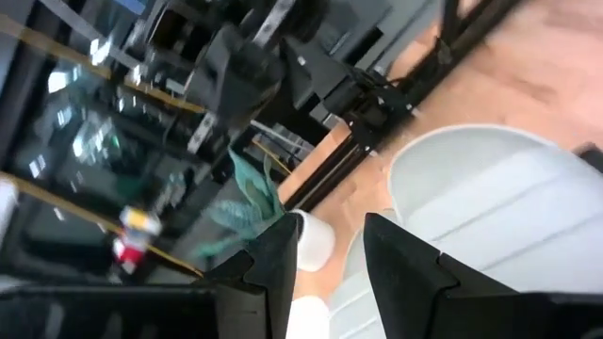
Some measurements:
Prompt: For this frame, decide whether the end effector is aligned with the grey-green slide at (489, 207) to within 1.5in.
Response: No.

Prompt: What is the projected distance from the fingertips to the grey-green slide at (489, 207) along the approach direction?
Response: Roughly 42mm.

